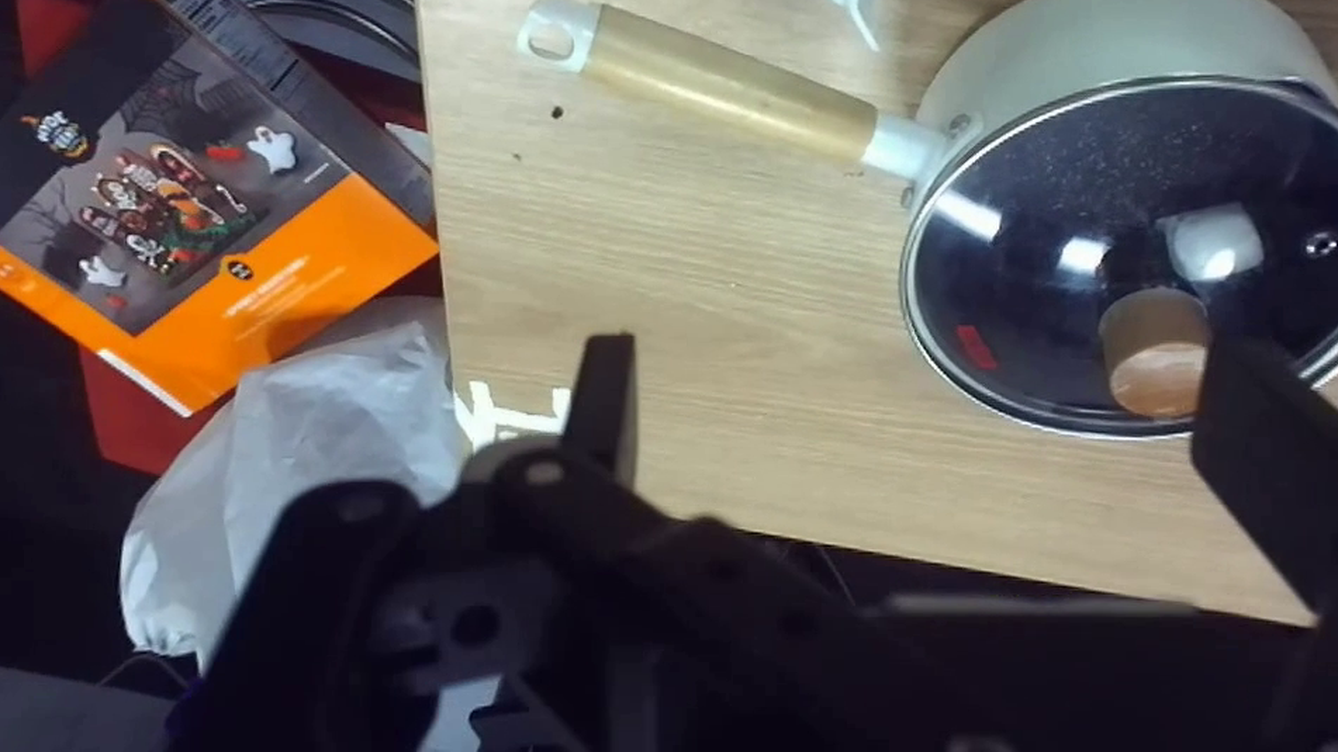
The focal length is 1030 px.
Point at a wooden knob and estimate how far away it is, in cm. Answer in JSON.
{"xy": [1154, 325], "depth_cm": 33.2}
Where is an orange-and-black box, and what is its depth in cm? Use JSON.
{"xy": [185, 201], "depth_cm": 71.9}
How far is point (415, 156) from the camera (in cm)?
72.5
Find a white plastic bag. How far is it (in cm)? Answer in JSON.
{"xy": [341, 416], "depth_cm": 75.3}
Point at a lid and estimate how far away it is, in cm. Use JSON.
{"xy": [1198, 187], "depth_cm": 33.9}
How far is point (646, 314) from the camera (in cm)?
53.5
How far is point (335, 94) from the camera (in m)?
0.690
